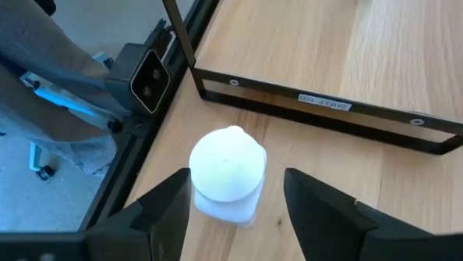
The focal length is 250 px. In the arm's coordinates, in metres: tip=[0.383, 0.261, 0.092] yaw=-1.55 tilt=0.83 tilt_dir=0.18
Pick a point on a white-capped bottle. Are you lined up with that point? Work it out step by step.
White-capped bottle: pixel (227, 169)
Where the gripper would land if lowered straight down: (244, 189)
Error right in the image ~ -0.008 m
Error up in the image ~ 0.010 m
Image right, in the arm's axes = (cos(yaw), sin(yaw)) = (cos(-1.55), sin(-1.55)) = (0.021, -1.000)
Image up, in the arm's axes = (-sin(yaw), cos(yaw)) = (1.000, 0.021)
Move = error right * image right + error up * image up = -0.008 * (0.021, -1.000) + 0.010 * (1.000, 0.021) = (0.010, 0.008) m
New position = tip + move = (0.383, 0.261) + (0.010, 0.008) = (0.393, 0.269) m
Distance to move = sqrt(0.010**2 + 0.008**2) = 0.013 m
Lined up (within 0.02 m)? 0.013 < 0.02, so yes
